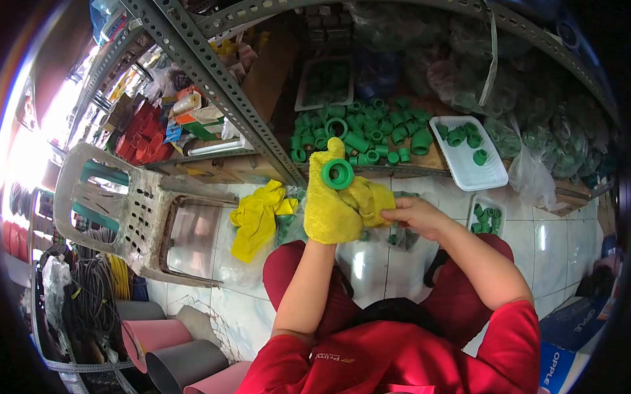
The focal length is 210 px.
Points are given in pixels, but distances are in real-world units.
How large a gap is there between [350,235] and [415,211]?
126 millimetres

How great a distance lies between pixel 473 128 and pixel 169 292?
176.6cm

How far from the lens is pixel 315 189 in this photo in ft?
1.048

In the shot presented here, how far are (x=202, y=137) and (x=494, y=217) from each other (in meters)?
1.288

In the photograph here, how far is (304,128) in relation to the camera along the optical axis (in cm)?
63.4

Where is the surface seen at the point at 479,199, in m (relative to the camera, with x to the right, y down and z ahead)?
(0.752, 0.005, 0.723)

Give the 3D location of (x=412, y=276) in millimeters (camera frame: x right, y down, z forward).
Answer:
(395, 321, 727)

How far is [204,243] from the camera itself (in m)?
1.012

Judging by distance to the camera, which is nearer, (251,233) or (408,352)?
(408,352)

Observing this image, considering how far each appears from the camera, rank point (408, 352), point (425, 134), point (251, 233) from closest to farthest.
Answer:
point (408, 352) → point (425, 134) → point (251, 233)

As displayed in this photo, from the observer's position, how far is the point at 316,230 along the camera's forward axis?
0.333m

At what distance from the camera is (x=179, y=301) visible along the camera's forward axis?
0.939 m

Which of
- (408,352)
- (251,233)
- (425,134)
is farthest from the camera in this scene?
(251,233)

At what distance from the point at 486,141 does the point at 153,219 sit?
1148 mm

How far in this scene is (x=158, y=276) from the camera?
1.824ft

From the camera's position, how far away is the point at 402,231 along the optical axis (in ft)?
2.354

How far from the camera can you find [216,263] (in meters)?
0.950

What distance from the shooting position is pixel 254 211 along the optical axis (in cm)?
78.3

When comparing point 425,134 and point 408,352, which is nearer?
point 408,352

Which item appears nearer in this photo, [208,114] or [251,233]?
[208,114]

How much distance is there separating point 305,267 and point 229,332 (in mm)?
860

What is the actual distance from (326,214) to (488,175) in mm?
545

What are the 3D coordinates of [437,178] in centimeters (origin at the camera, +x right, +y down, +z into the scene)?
(55.2, -8.7, 81.0)
